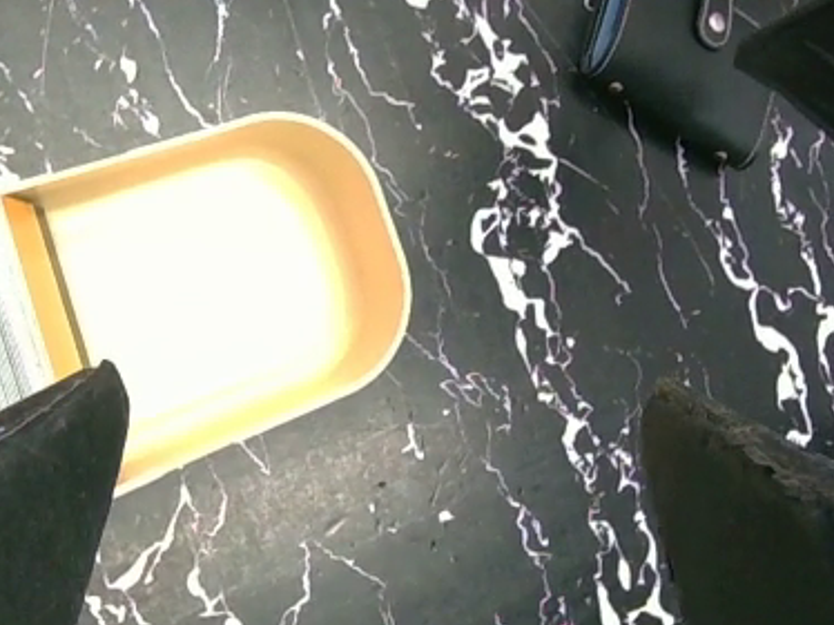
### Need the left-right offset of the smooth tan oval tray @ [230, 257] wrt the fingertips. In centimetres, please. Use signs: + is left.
6.0

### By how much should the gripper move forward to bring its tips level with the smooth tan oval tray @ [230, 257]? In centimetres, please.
13.8

